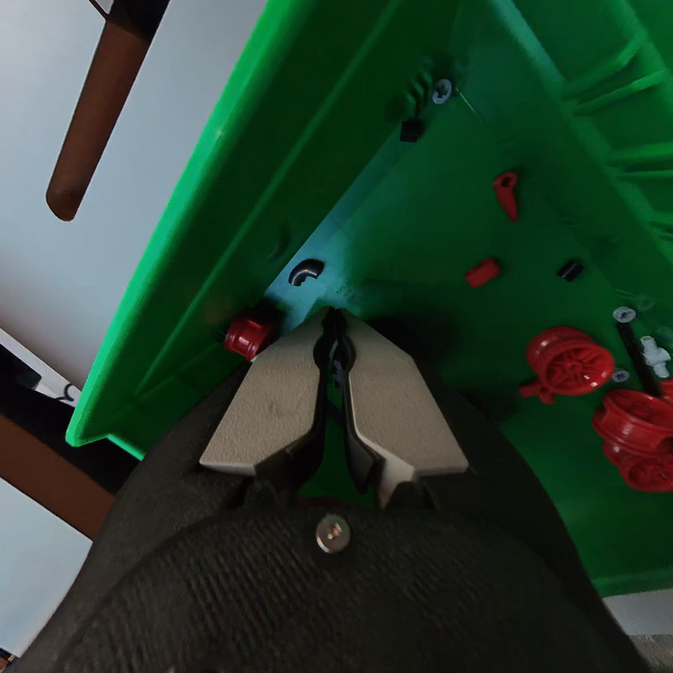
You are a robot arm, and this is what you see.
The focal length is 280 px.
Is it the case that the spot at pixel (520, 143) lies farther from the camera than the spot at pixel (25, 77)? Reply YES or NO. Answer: NO
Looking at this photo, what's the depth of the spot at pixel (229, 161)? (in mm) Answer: I'd estimate 61 mm.
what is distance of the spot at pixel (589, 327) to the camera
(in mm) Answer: Somewhere near 150 mm.
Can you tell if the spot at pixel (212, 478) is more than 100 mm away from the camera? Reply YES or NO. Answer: NO
